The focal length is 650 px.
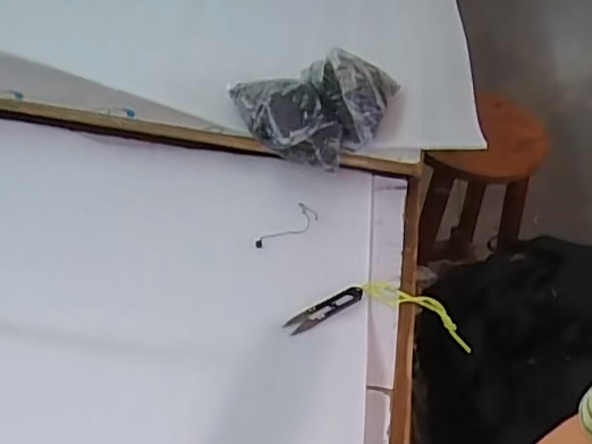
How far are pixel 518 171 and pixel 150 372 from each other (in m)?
0.826

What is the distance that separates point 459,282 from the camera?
3.281 feet

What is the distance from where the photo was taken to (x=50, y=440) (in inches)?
23.83

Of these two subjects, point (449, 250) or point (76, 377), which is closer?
point (76, 377)

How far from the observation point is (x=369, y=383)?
66.3 cm

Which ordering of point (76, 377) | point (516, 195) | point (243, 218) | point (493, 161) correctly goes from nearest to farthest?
point (76, 377)
point (243, 218)
point (493, 161)
point (516, 195)

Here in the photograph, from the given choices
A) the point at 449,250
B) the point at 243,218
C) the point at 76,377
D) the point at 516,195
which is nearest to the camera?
the point at 76,377

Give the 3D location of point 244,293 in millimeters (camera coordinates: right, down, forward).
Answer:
(-57, 80, 736)

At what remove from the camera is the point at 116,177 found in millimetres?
839

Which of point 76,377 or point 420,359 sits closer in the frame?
point 76,377

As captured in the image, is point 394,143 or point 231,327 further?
point 394,143

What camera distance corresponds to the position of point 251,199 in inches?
32.48

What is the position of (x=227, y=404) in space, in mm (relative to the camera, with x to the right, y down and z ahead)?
(-65, 174, 628)

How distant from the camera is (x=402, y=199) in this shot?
877mm

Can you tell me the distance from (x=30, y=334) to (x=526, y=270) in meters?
0.712

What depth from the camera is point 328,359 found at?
67.1 centimetres

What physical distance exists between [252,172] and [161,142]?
0.459 ft

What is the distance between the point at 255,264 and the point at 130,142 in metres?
0.264

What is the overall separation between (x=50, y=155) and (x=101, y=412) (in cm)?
38.8

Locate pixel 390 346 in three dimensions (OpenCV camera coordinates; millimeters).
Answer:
(102, 133, 703)

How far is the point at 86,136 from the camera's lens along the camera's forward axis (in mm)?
893

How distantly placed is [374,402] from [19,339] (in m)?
0.362

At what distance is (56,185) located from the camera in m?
0.847
